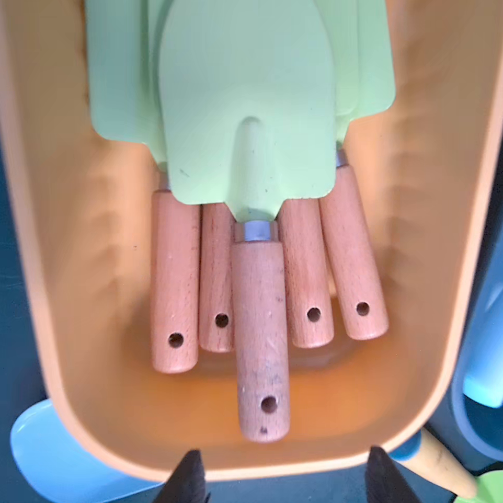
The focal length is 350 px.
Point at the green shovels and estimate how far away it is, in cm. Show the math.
Location: (250, 78)
Edge pixels: (175, 191), (332, 184)
Apparent span = sqrt((332 - 175)**2 + (191 - 184)**2) = 157 px
Physical span ~ 6.9 cm
Depth = focal length * physical span / apparent span = 350 * 6.9 / 157 = 15.4 cm
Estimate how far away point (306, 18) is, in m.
0.139
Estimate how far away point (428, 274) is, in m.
0.158
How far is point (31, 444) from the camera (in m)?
0.195
